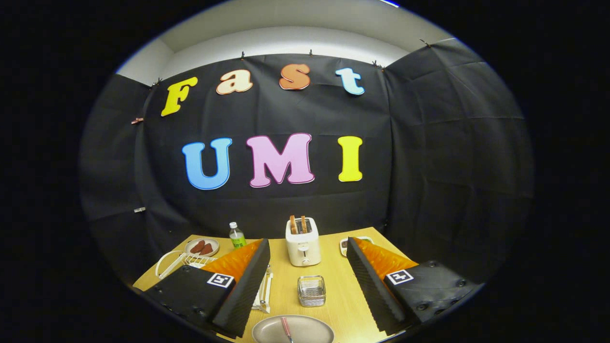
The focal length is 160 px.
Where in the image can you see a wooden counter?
(334, 287)

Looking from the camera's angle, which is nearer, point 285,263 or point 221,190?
point 285,263

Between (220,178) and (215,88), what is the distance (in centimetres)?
66.5

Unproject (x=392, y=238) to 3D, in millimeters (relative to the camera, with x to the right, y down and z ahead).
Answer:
(649, 562, 933)

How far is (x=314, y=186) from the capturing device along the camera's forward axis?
869 millimetres

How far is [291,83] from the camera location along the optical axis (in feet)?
2.67

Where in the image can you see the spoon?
(287,330)

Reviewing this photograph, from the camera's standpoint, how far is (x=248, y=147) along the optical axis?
80.2 centimetres

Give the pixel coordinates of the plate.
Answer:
[266, 332]

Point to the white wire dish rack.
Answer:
(189, 261)

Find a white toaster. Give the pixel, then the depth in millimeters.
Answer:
(303, 246), 492 millimeters

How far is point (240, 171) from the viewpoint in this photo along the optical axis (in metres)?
0.80

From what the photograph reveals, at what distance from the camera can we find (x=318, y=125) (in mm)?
859

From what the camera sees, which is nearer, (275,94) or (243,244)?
(243,244)

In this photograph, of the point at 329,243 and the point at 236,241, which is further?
the point at 329,243

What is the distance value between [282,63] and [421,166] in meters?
1.14

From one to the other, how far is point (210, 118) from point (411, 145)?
123.0 centimetres

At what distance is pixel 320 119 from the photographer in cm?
86.0

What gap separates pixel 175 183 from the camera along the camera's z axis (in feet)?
2.43

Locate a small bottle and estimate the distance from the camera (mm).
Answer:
(236,235), 542 mm

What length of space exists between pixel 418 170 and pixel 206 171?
124.0 centimetres

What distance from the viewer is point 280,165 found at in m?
0.83

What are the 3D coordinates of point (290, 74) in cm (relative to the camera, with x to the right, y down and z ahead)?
(-9.2, -69.4, 80.8)
